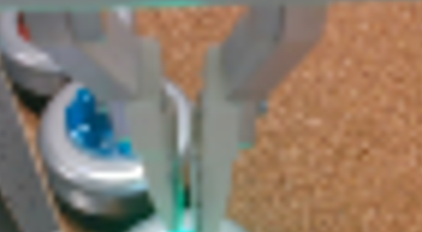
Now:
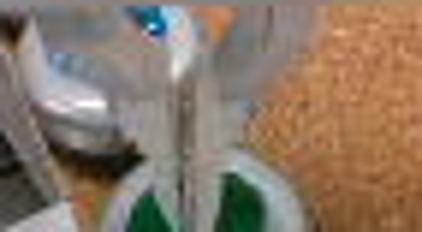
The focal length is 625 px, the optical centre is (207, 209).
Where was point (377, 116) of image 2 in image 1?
[341, 197]
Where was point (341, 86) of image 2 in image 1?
[313, 169]
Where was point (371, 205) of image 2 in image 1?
out of view
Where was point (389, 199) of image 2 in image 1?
out of view
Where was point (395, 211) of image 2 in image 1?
out of view
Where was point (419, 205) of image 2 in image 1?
out of view
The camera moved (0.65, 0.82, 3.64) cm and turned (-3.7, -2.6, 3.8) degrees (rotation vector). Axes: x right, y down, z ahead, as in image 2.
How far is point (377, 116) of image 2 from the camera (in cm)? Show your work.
Match in image 1: (341, 197)
Lens distortion: small
Without the rotation = (341, 197) rotated by (3.7, 2.6, -3.8) degrees = (369, 146)
Shift in y = 146 − 116 = 30 px
Pixels from centre = 146 − 209 = -63 px
Depth = (focal length × move down − pixels from centre × move ahead) ÷ shift = (625 × 0.82 − (-63) × 3.64) ÷ 30 = (512.5 − (-229.32)) ÷ 30 = 741.82 ÷ 30 = 24.7 cm
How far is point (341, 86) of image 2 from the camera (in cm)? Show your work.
Match in image 1: (313, 169)
Lens distortion: small
Without the rotation = (313, 169) rotated by (3.7, 2.6, -3.8) degrees = (339, 120)
Shift in y = 120 − 86 = 34 px
Pixels from centre = 120 − 209 = -89 px
Depth = (focal length × move down − pixels from centre × move ahead) ÷ shift = (625 × 0.82 − (-89) × 3.64) ÷ 34 = (512.5 − (-323.96)) ÷ 34 = 836.46 ÷ 34 = 24.6 cm
